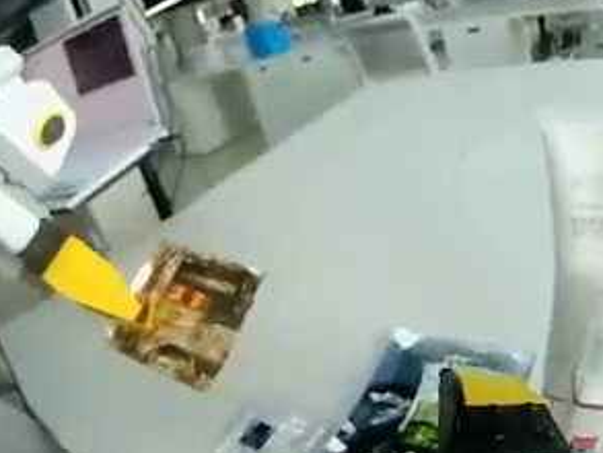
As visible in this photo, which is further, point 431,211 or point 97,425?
point 431,211

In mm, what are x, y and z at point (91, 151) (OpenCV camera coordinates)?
(-375, -135, 712)

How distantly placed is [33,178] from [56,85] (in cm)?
64.2

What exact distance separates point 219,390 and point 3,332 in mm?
377

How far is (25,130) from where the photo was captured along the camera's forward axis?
0.223 metres

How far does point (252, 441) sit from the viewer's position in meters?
0.288

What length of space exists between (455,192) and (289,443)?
0.378 meters

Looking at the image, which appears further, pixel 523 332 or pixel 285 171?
pixel 285 171

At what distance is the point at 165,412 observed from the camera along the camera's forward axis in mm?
329

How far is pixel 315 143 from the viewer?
898 millimetres

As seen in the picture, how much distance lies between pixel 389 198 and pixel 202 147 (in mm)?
3363

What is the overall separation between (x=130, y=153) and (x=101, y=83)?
179 mm

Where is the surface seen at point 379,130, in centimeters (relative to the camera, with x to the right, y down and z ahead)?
(16.0, -18.4, 84.7)

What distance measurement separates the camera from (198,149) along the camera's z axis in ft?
12.250

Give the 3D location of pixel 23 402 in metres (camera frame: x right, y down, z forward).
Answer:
(-0.278, 0.198, 0.367)

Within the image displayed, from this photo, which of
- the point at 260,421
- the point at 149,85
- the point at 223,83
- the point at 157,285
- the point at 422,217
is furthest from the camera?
the point at 223,83

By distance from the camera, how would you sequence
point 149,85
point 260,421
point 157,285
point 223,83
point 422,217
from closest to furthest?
point 157,285
point 260,421
point 422,217
point 149,85
point 223,83

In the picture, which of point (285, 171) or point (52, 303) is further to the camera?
point (285, 171)

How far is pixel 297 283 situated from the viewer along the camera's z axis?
1.514 ft

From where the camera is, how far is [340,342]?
1.191 feet

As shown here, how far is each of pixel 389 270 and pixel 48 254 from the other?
1.086 feet

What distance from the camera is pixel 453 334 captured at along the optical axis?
1.093 ft

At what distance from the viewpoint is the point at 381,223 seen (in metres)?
0.525
